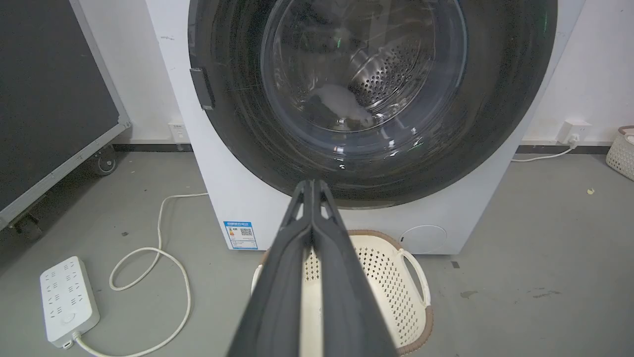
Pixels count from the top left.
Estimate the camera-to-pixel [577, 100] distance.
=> ~34.9in
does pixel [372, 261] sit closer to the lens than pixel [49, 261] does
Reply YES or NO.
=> YES
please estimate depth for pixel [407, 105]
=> ~17.0in
